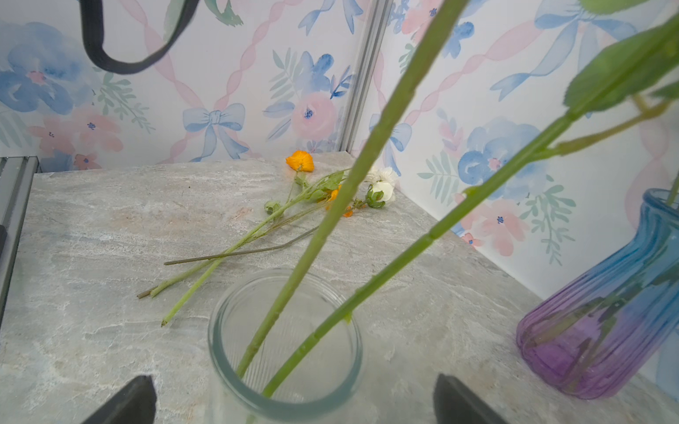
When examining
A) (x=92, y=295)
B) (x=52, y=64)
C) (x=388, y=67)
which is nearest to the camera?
(x=92, y=295)

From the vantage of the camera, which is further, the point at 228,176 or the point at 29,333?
the point at 228,176

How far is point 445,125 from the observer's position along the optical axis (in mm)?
676

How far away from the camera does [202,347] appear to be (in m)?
0.299

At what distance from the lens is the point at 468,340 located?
1.386 feet

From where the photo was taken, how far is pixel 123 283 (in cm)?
33.1

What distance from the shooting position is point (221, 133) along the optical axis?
671 mm

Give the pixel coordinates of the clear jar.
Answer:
[296, 409]

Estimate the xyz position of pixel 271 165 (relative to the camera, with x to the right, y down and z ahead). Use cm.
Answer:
(-16.4, -10.1, 68.3)

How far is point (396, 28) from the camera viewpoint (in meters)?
0.741

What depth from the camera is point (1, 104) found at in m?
0.417

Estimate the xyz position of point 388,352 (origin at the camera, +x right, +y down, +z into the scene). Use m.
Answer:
(0.057, 0.162, 0.368)

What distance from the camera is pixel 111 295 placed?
313 mm

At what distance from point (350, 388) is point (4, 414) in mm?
313

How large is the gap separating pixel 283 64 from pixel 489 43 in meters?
0.409

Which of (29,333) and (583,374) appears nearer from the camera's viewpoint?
(29,333)

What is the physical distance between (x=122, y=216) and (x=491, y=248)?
67.0 centimetres

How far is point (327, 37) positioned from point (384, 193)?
0.384m
